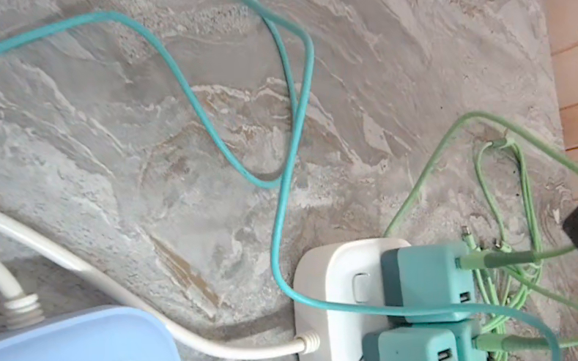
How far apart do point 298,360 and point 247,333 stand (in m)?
0.04

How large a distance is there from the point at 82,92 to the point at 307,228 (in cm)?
14.2

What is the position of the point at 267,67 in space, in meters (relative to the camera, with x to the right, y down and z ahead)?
(-0.013, -0.060, 0.301)

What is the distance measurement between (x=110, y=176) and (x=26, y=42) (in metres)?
0.06

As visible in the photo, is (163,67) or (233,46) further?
(233,46)

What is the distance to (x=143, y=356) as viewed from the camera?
0.608 feet

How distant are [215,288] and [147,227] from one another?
45 millimetres

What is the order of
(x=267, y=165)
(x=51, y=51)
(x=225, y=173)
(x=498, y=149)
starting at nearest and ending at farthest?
(x=51, y=51), (x=225, y=173), (x=267, y=165), (x=498, y=149)

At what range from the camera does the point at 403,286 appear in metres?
0.28

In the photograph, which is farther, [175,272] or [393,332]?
[393,332]

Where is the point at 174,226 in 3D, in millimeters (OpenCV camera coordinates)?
(-55, 22, 238)

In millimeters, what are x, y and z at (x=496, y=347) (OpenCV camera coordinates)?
(110, 84, 252)

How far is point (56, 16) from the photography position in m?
0.22

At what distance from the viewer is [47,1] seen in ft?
0.72

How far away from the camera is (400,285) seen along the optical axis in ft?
0.92

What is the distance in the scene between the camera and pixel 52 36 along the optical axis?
8.56 inches

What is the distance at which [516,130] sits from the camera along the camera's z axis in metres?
0.53

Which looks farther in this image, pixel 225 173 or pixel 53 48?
pixel 225 173

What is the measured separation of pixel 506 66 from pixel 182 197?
443 mm

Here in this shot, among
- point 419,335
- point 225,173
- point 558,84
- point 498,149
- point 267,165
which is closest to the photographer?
point 419,335

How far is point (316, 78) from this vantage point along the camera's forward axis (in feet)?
1.09

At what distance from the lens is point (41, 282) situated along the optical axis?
194 mm

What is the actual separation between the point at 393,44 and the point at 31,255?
307 millimetres
